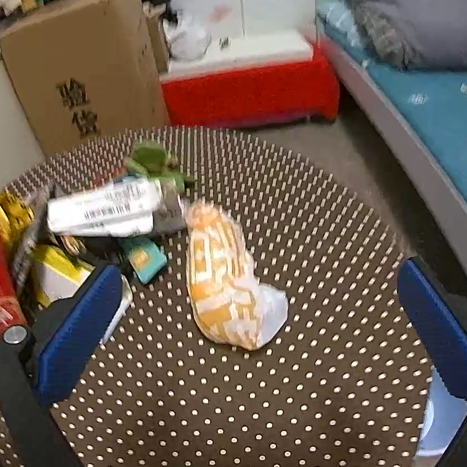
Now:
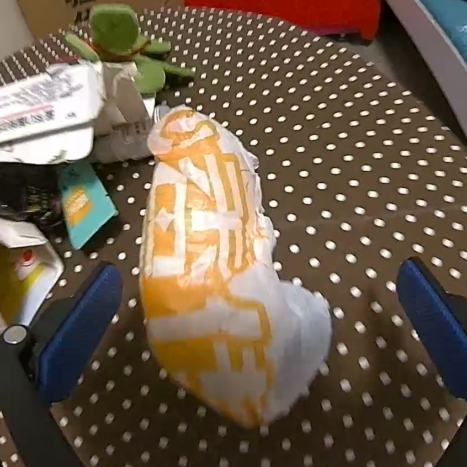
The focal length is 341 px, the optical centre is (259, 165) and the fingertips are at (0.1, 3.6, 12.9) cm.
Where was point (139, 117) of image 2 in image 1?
[173, 207]
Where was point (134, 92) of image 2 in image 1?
[173, 194]
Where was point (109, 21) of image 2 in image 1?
[146, 151]
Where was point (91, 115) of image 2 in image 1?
[152, 207]
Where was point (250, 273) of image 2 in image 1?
[243, 278]
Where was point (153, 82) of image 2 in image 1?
[180, 187]
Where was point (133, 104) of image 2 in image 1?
[172, 200]
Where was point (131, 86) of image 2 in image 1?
[172, 191]
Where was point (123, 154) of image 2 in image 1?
[161, 229]
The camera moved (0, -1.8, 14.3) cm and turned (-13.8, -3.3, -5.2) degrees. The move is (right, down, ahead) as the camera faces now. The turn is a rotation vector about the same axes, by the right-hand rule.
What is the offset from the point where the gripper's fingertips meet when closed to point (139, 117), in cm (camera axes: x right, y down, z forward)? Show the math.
Same point in image 1: (173, 207)
Lens distortion: small
Without the rotation = (173, 207) rotated by (13.8, 3.3, 5.2) degrees = (194, 118)
Disparity in x = 194 - 139 = 55 px
Pixels from centre = 194 - 259 = -65 px
Depth = (focal length · move right - pixels from centre · move ahead) / disparity = (341 · 0 - (-65) · 14.3) / 55 = (0 - (-929.5)) / 55 = 929.5 / 55 = 16.9 cm
Right of the camera ≈ -6.3 cm
Down from the camera ≈ -2.5 cm
Offset = (right, down, depth) - fingertips = (-6.3, -2.5, 16.9) - (0.1, 3.6, 12.9) = (-6.4, -6.1, 4.0) cm
Would the fingertips close on that exact spot? no
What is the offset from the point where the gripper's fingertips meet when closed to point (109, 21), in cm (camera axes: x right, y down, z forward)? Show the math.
Same point in image 1: (146, 151)
Lens distortion: too large to triangulate
Depth ≈ 16.5 cm
Right of the camera ≈ -8.4 cm
Down from the camera ≈ -8.0 cm
Offset = (right, down, depth) - fingertips = (-8.4, -8.0, 16.5) - (0.1, 3.6, 12.9) = (-8.5, -11.6, 3.6) cm
Would the fingertips close on that exact spot? no
